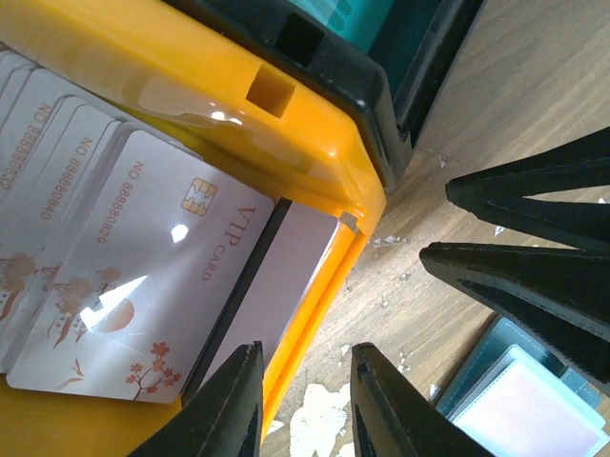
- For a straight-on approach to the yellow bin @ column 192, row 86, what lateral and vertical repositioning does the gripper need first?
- 19 mm left, 67 mm up
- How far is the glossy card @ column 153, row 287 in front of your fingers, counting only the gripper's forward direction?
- 31 mm
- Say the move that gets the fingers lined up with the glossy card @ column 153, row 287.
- 50 mm left, 3 mm up
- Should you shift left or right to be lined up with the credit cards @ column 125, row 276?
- Left
